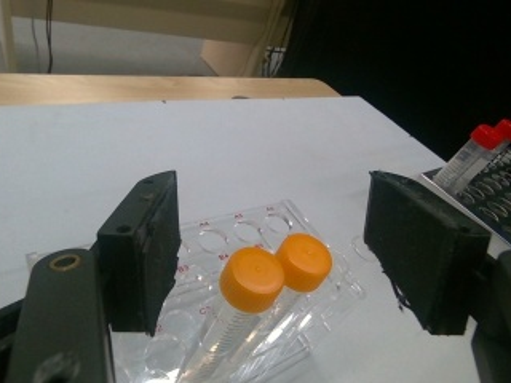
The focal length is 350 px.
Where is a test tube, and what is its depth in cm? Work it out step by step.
Location: (473, 155)
Edge pixels: (445, 189), (495, 131)
Size in the image = √((495 − 445)² + (189 − 131)²) = 77 px
Physical size ≈ 6.4 cm
Depth = focal length × physical size ÷ size in the image = 350 × 6.4 ÷ 77 = 29.1 cm
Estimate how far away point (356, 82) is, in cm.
125.8
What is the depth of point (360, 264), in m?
0.318
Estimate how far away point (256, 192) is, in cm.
34.9
